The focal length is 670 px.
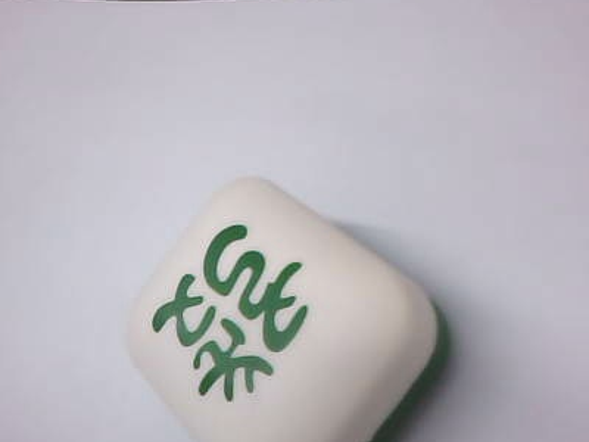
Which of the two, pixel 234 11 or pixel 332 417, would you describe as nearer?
pixel 332 417

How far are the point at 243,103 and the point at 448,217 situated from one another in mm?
133

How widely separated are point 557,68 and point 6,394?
0.31 metres

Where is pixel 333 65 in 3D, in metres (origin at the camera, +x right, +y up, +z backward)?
(0.019, 0.075, -0.327)

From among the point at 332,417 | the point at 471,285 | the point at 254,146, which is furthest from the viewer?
the point at 254,146

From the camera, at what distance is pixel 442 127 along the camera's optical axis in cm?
28.3

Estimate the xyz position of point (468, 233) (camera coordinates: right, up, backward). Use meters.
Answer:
(0.067, -0.005, -0.259)

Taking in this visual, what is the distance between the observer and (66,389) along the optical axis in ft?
1.09

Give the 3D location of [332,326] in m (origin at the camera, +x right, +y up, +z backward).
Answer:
(0.011, -0.032, -0.204)

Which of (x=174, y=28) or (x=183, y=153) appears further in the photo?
(x=174, y=28)

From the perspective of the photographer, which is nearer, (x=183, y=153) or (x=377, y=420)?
(x=377, y=420)

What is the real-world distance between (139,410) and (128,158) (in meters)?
0.14

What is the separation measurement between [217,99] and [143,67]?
7.1 centimetres

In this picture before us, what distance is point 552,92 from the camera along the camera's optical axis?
10.45 inches

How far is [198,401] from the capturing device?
0.22m

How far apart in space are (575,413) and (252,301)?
4.30 inches

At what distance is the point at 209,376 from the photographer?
0.22 meters

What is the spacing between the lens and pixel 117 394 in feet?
1.03

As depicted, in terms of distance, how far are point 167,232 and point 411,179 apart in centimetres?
13.0

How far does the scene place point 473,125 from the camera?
27.7 centimetres

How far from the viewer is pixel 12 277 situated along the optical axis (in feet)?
1.27

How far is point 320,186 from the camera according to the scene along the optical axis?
0.30 meters

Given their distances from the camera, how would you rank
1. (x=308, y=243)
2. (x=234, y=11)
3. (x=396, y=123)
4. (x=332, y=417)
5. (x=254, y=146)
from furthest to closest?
(x=234, y=11)
(x=254, y=146)
(x=396, y=123)
(x=308, y=243)
(x=332, y=417)
